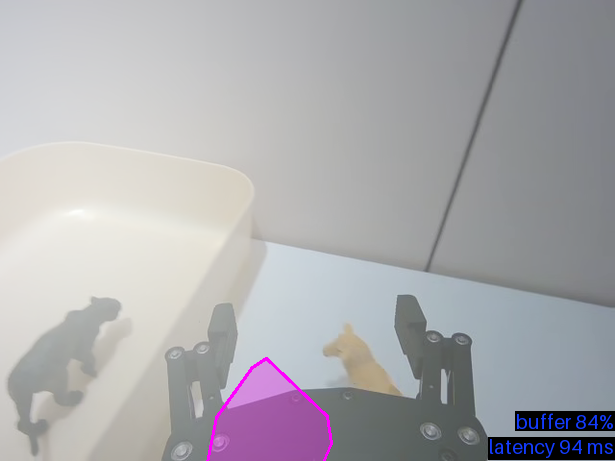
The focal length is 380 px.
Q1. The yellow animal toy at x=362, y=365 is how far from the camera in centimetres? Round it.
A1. 23 centimeters

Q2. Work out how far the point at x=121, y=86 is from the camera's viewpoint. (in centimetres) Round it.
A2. 33 centimeters

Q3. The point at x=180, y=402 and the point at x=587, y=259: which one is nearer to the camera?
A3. the point at x=180, y=402

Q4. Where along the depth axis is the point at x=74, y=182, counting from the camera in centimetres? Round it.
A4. 39 centimeters

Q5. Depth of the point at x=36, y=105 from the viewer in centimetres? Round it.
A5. 37 centimeters

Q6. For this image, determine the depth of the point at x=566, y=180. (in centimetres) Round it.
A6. 28 centimeters

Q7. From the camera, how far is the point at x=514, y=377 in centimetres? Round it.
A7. 29 centimeters

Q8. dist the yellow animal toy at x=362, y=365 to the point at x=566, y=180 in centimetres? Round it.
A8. 20 centimeters

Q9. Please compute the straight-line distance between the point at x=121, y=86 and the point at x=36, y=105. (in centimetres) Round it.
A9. 11 centimeters

